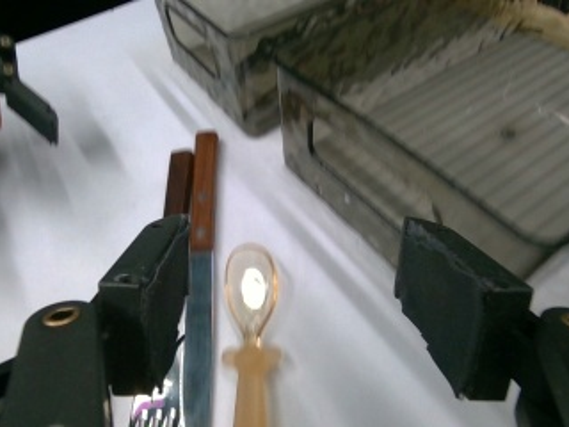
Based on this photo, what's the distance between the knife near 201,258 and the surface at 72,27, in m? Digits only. 0.362
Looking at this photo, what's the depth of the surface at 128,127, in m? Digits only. 0.298
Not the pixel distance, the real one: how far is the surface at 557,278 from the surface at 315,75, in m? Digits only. 0.166
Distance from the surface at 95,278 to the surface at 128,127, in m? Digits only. 0.136
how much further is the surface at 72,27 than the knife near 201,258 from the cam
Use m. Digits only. 0.201
